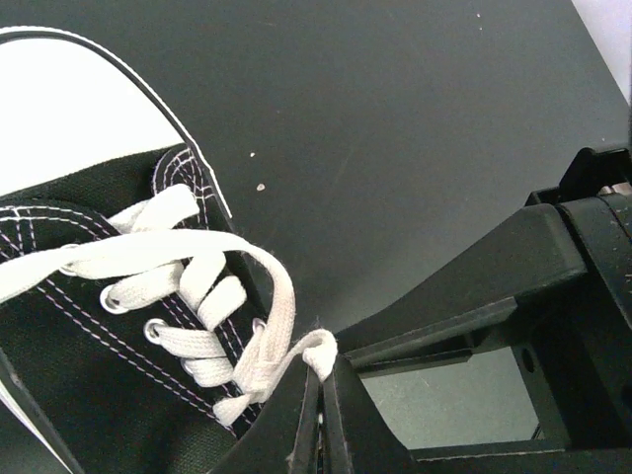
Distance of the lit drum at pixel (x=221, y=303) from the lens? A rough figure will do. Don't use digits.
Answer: No lit drum in view.
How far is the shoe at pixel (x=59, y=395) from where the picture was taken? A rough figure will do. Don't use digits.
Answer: Eleven centimetres.
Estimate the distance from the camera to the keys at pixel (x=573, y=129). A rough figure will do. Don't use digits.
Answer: Can't see any keys.
